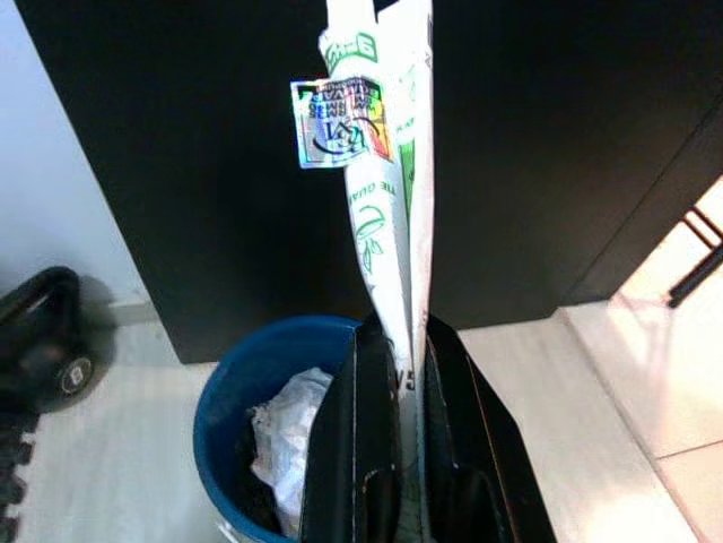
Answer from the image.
| measured depth of the white-green wrapper near column 379, row 170 (cm) | 10 |
| distance from camera to point column 171, row 289 (cm) | 67 |
| closest to lens, point column 499, row 420 or point column 523, row 278 | point column 499, row 420 |
| depth to point column 379, row 278 (cm) | 9 |
| estimated depth of point column 356, row 110 (cm) | 11 |
| camera range to point column 385, row 264 (cm) | 9 |
| point column 650, row 480 depth estimate (cm) | 84 |
